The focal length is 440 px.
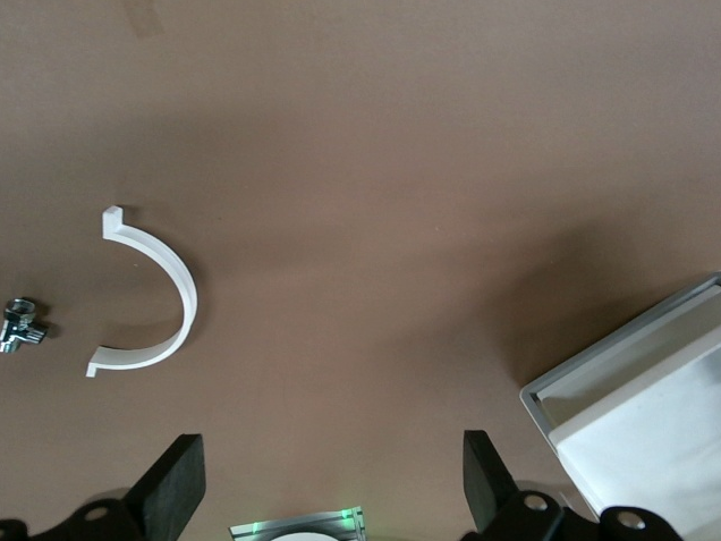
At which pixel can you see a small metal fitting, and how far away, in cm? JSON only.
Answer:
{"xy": [19, 323], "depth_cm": 43.9}

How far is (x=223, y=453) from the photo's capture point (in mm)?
566

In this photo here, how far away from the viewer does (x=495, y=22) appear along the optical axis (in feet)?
1.221

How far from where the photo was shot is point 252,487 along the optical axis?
60.0 cm

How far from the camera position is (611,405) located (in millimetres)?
466

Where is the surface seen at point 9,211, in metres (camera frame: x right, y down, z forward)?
(-0.322, -0.054, 0.403)

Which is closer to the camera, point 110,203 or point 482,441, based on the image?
point 482,441

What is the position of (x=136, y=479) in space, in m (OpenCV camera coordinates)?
(-0.294, 0.274, 0.571)

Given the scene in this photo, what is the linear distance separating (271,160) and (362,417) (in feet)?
1.116

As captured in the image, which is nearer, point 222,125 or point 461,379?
point 222,125

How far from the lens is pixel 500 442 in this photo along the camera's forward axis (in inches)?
23.95

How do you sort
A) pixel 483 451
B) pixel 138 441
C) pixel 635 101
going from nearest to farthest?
1. pixel 483 451
2. pixel 635 101
3. pixel 138 441

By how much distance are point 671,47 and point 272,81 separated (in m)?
0.359

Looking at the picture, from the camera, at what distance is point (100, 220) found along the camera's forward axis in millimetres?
416

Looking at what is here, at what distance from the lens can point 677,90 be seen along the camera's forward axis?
412mm

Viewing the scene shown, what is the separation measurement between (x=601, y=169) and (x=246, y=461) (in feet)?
1.796

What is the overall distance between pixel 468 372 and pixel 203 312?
323 millimetres

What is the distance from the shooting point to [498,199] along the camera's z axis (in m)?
0.445
